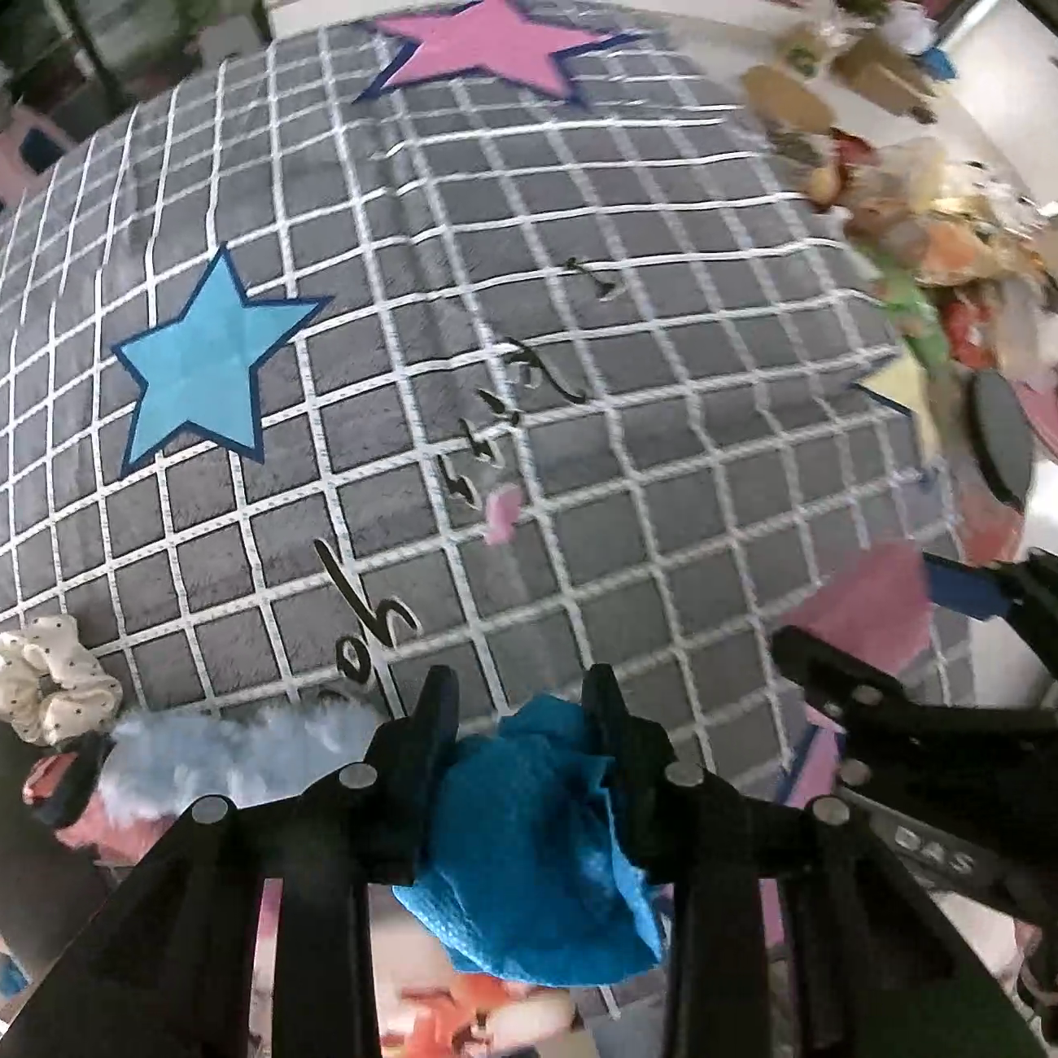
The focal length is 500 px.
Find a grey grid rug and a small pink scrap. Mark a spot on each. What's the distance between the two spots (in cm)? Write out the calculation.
Grey grid rug: pixel (718, 472), depth ≈ 22.3 cm
Small pink scrap: pixel (505, 501), depth ≈ 21.2 cm
Difference across the image ≈ 10.2 cm
Depth difference = 22.3 - 21.2 = 1.1 cm
Distance = √(difference across the image² + depth difference²) = √(10.2² + 1.1²) = 10.3 cm
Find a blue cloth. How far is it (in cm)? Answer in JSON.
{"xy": [528, 887], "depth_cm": 7.3}
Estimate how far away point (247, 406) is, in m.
0.204
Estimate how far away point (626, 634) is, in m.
0.215
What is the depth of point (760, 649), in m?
0.222
